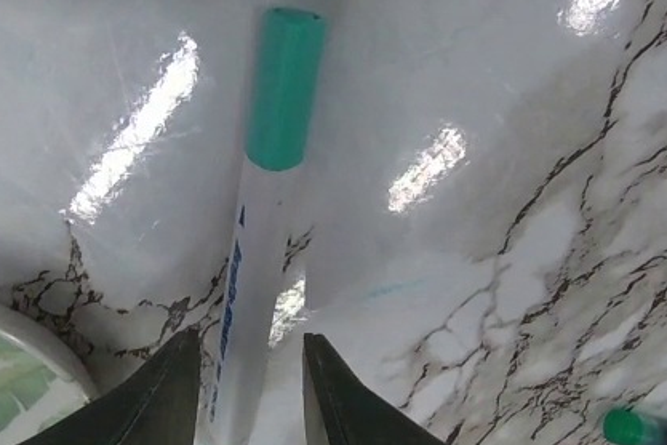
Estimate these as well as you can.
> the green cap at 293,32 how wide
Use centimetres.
Roughly 1.2 centimetres.
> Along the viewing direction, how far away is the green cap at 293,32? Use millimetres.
It's roughly 117 millimetres from the lens.
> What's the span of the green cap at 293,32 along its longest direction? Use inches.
1.2 inches end to end.
